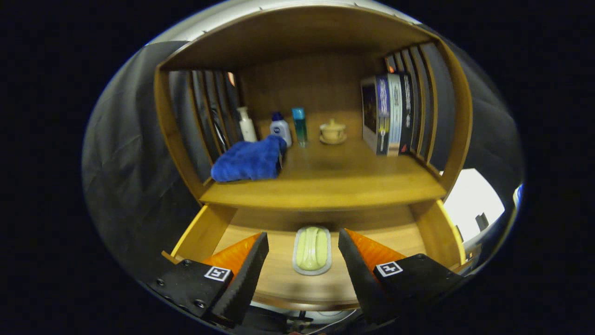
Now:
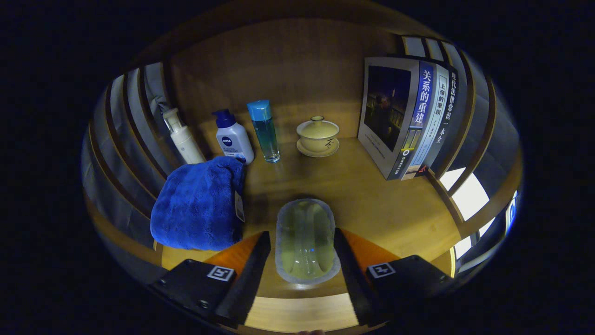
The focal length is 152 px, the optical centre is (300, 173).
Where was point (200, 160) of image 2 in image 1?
[255, 140]
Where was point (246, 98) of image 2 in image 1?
[289, 107]
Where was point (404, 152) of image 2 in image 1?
[382, 132]
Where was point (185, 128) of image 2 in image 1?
[249, 120]
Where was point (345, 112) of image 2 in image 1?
[352, 119]
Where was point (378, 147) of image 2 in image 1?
[370, 136]
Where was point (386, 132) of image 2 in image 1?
[372, 125]
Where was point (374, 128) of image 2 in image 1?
[368, 124]
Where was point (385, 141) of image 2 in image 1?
[372, 130]
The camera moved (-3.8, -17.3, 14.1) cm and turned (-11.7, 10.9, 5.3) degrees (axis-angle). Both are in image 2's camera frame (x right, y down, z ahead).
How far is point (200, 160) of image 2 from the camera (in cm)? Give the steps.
Match in image 1: (255, 140)
Lens distortion: too large to triangulate
Estimated depth ~ 30.9 cm
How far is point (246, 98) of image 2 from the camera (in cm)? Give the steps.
Match in image 1: (289, 107)
Lens distortion: too large to triangulate
Estimated depth ~ 28.8 cm
